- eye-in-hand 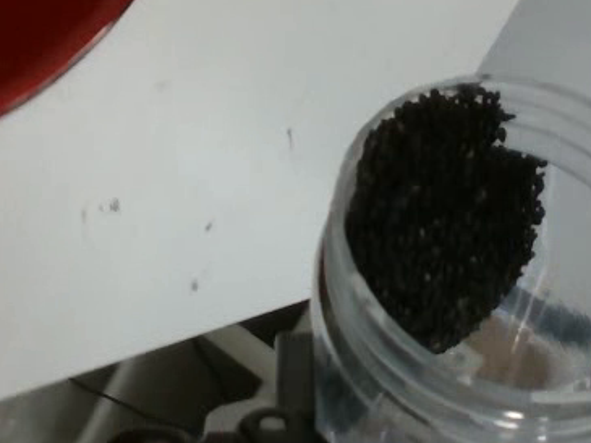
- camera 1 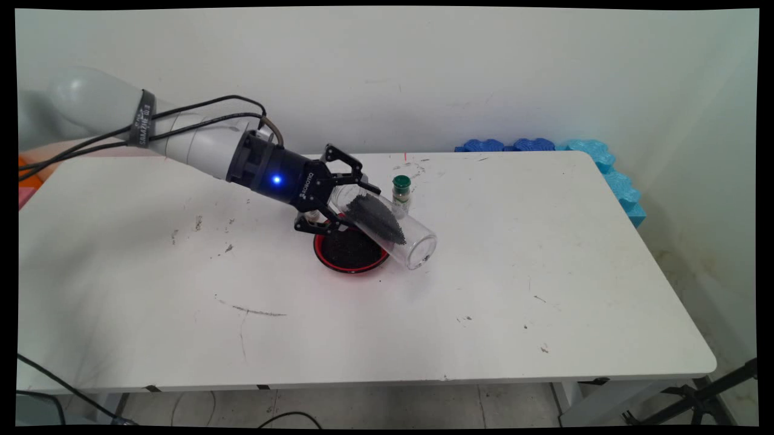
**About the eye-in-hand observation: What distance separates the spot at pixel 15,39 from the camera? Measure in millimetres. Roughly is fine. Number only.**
252

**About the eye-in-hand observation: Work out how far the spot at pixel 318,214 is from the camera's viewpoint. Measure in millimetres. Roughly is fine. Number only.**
657

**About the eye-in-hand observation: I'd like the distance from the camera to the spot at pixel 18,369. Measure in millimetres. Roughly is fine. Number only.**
451

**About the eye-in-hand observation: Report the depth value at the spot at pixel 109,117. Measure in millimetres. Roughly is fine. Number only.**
397

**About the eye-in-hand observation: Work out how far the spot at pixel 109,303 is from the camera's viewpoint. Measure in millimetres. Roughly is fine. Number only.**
487

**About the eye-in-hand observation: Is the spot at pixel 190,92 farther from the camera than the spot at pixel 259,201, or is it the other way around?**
spot at pixel 259,201

